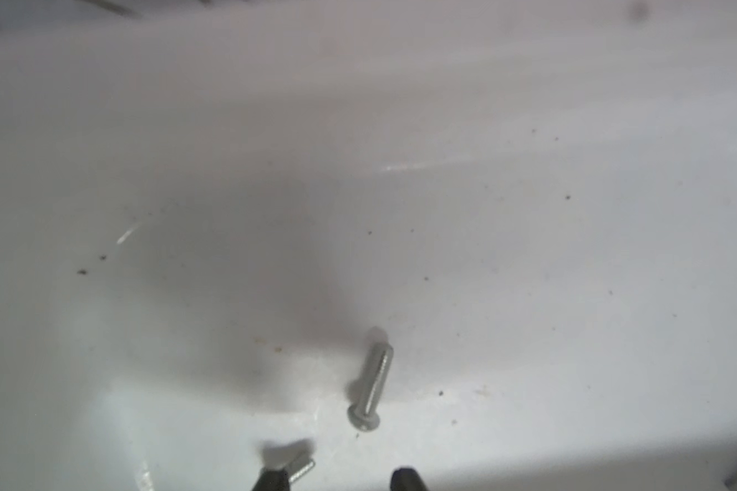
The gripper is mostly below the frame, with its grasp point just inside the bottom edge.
the screw at pixel [362, 411] depth estimate	4.1 inches
left-right and up-down from the tool axis to the screw at pixel [362, 411]	right by 0.1 inches; up by 0.4 inches
